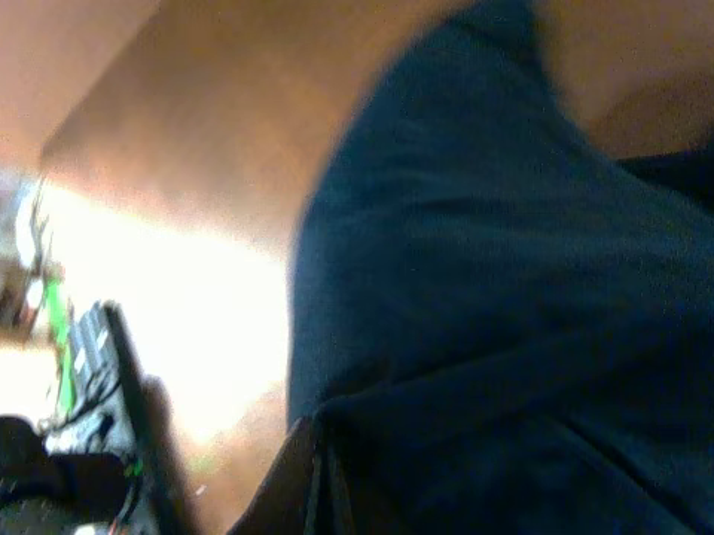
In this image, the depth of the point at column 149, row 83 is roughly 60.6cm.
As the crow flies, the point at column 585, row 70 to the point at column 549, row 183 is 12.9cm.
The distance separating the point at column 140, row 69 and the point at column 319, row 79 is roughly 31.4cm.
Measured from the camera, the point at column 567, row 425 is 23.7cm away.
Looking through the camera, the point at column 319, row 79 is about 46.8cm away.
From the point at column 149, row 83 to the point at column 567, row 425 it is 61.1cm.
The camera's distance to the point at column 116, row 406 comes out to 43.7cm.
